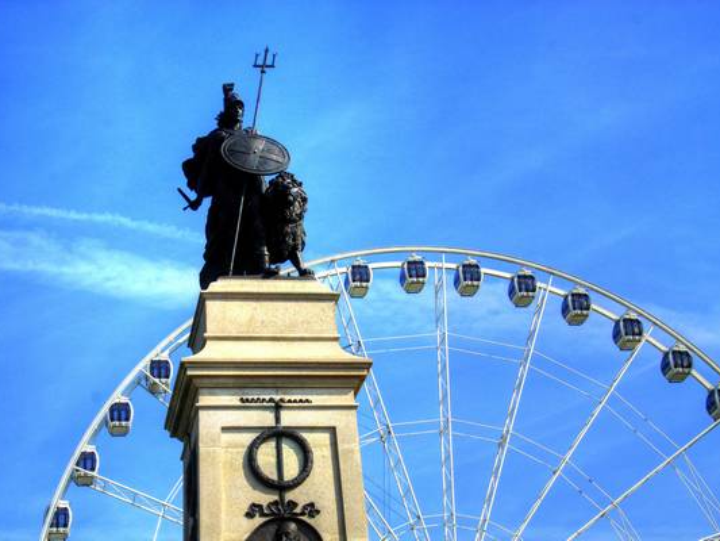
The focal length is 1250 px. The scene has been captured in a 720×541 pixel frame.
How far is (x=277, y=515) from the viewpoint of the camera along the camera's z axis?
1293 cm

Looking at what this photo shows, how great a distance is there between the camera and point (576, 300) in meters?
42.9

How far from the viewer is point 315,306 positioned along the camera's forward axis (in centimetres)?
1461

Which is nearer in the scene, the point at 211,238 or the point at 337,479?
the point at 337,479

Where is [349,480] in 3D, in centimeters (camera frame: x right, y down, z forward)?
(-12, 224, 1331)

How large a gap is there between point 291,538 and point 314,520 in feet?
1.29

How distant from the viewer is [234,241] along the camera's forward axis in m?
15.7

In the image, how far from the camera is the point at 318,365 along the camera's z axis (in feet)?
45.2

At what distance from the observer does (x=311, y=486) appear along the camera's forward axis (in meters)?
13.2

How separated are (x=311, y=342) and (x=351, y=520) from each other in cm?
215

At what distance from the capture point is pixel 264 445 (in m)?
13.3

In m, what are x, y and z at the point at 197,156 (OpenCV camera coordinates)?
(-2.16, -1.52, 16.65)

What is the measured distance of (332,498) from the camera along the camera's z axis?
43.3 ft

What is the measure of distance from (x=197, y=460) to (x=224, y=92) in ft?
19.0

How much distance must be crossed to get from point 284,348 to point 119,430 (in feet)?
85.3

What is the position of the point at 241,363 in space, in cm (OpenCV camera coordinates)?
(-129, 101, 1360)

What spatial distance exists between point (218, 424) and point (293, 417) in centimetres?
83

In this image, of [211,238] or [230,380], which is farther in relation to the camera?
[211,238]

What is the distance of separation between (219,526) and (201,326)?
2.82 meters

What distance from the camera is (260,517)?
1292 cm

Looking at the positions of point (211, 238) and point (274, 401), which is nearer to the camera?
point (274, 401)
